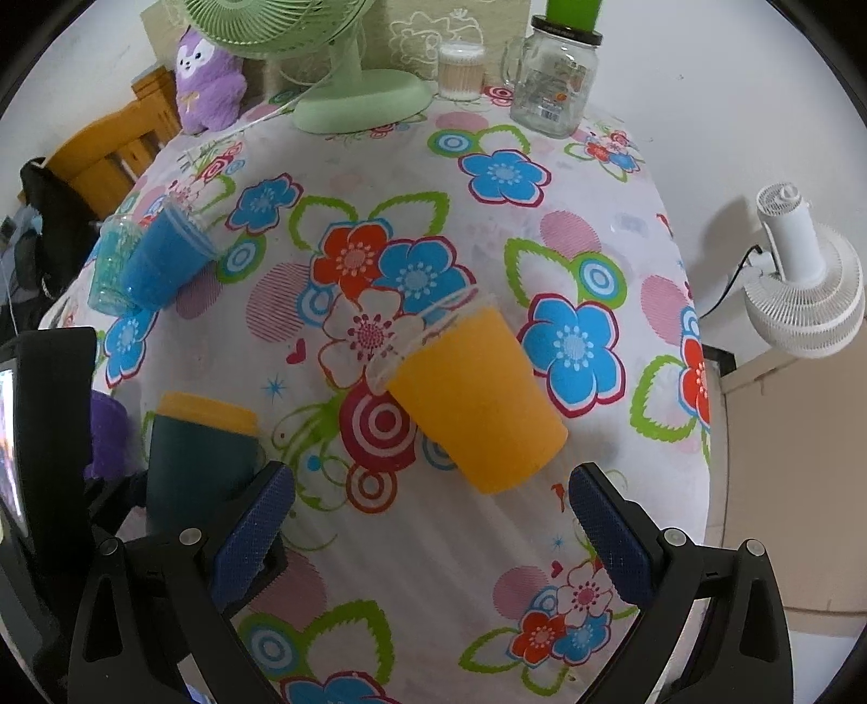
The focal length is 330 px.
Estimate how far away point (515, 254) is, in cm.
22.7
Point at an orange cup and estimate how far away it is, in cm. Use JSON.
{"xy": [461, 379], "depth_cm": 13.2}
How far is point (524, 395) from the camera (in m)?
0.14
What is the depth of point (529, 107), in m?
0.26
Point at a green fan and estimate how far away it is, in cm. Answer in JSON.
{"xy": [353, 101], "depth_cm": 28.1}
